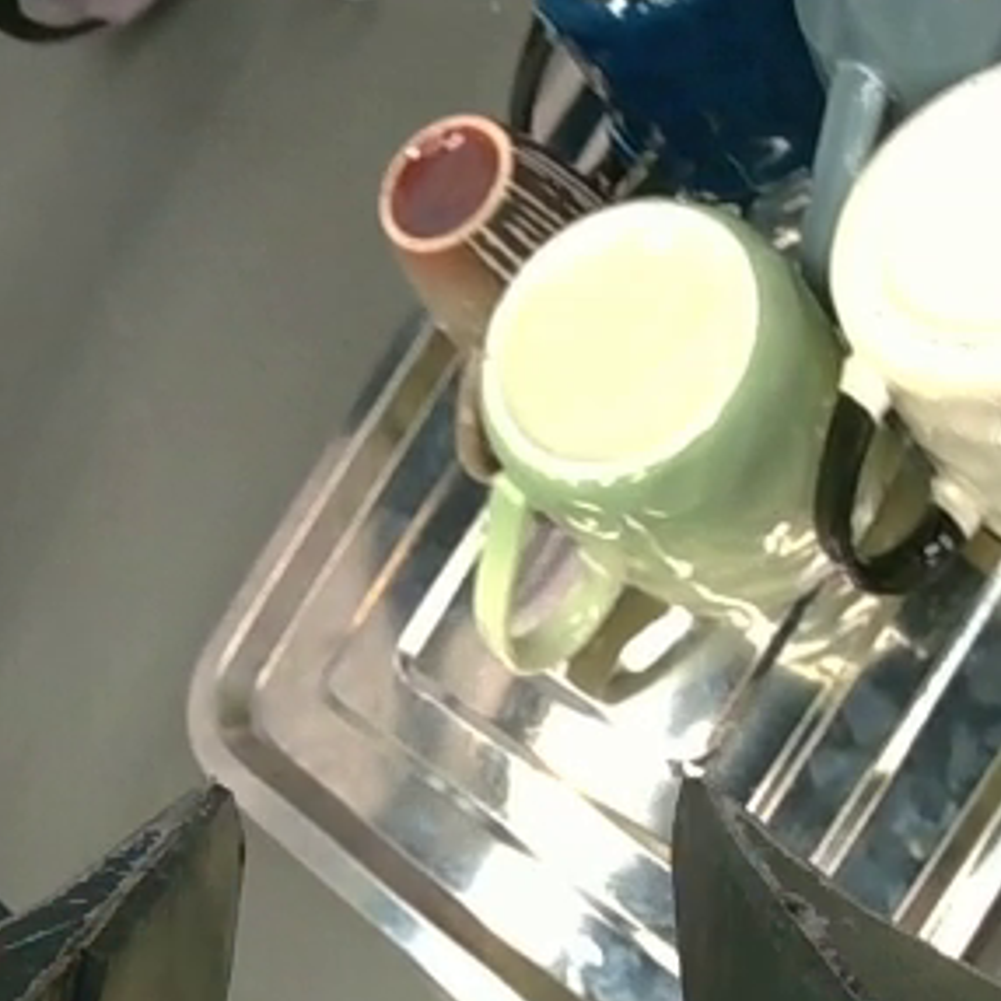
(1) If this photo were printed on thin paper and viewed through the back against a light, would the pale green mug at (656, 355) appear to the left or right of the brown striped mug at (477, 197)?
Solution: Left
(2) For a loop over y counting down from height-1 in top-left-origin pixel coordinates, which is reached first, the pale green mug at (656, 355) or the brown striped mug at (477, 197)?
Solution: The pale green mug
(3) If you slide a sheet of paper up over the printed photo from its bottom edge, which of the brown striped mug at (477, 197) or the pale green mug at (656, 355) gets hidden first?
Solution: The pale green mug
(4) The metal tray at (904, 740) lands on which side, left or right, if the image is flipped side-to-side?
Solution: Left
